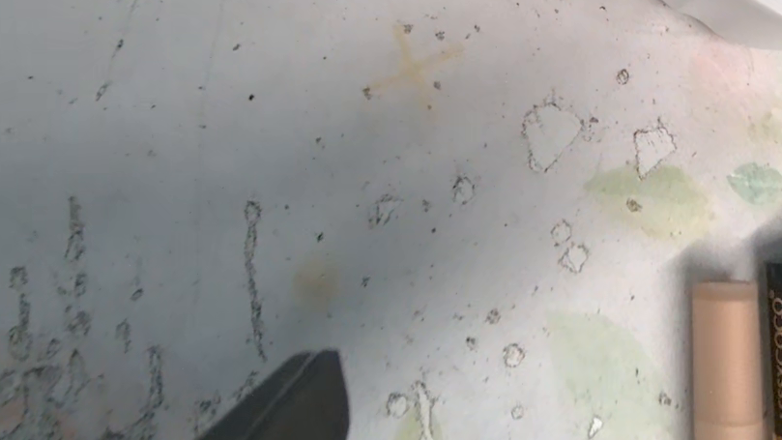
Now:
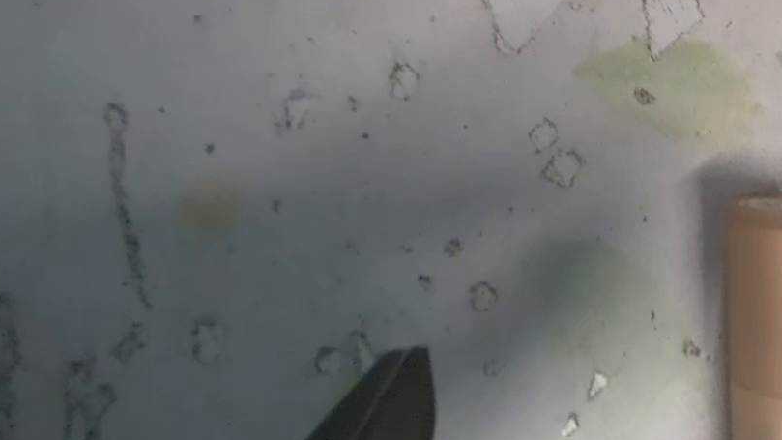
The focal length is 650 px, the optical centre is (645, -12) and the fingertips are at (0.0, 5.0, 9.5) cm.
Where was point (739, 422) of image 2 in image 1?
out of view
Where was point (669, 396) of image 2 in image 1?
[648, 436]
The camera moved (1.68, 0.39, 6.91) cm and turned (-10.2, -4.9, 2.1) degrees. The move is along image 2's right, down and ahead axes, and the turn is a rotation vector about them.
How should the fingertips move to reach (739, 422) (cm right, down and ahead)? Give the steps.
Match in image 1: out of view, so can't triangulate
Depth ≈ 14.1 cm
Right of the camera ≈ 2.1 cm
Down from the camera ≈ 8.8 cm
From the fingertips = (right, down, depth) - fingertips = (2.1, 8.8, 14.1) - (0.0, 5.0, 9.5) = (2.1, 3.8, 4.6) cm
Between the fingers? no
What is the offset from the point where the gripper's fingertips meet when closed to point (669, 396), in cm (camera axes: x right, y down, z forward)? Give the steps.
Match in image 1: (648, 436)
Lens distortion: small, but non-square pixels can throw off triangulation
Depth ≈ 14.8 cm
Right of the camera ≈ 0.6 cm
Down from the camera ≈ 8.6 cm
From the fingertips = (right, down, depth) - fingertips = (0.6, 8.6, 14.8) - (0.0, 5.0, 9.5) = (0.6, 3.6, 5.3) cm
Between the fingers? no
